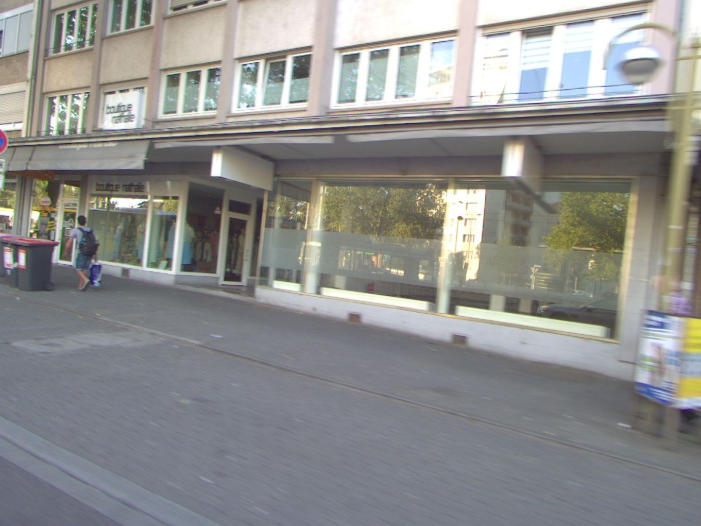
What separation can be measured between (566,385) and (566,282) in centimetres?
207

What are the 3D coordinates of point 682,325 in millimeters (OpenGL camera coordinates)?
(3187, -578, -4885)

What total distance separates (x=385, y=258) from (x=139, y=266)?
8.82 metres

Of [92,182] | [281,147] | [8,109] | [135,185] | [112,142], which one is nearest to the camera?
[281,147]

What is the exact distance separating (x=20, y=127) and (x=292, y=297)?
552 inches

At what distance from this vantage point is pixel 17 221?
18212 mm

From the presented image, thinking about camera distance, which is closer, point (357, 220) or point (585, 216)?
point (585, 216)

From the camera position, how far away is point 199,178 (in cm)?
1402

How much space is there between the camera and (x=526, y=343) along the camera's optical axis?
29.8 feet

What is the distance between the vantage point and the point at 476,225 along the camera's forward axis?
18.4 meters

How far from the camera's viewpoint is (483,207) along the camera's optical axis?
13506 mm

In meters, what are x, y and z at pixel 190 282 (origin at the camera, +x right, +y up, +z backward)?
(-4.49, -0.51, -14.27)

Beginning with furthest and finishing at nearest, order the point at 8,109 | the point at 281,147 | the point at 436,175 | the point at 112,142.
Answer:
the point at 8,109 > the point at 112,142 > the point at 281,147 > the point at 436,175

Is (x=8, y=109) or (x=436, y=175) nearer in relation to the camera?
(x=436, y=175)

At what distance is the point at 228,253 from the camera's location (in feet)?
60.0

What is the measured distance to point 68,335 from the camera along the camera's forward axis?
725 cm

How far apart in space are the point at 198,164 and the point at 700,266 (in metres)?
11.4

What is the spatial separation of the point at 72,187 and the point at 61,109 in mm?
2650

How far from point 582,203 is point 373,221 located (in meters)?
7.40

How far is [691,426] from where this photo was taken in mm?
5647

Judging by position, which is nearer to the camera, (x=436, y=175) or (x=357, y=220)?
(x=436, y=175)

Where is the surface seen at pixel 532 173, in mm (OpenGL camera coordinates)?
(3144, 1479, -8817)

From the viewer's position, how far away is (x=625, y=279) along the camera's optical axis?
26.7 feet
